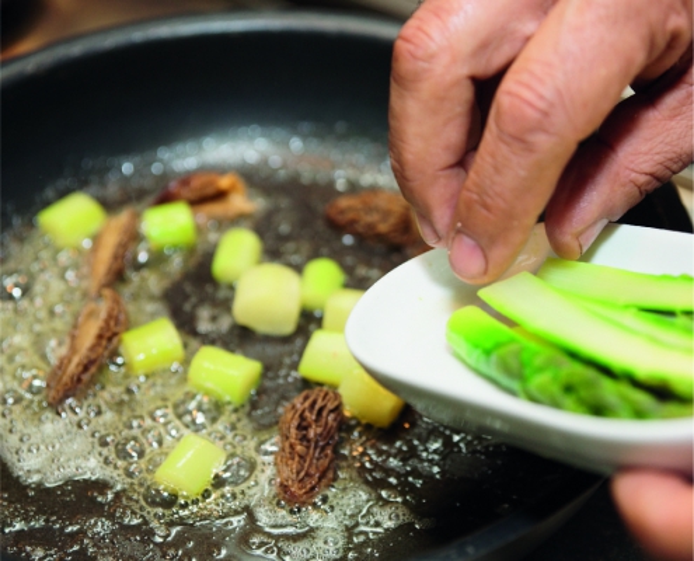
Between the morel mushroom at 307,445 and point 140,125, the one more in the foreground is the morel mushroom at 307,445.
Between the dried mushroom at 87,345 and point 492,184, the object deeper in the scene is the dried mushroom at 87,345.
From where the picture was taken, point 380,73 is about 39 cm away.
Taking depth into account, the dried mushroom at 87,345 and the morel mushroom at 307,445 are 8 cm apart.
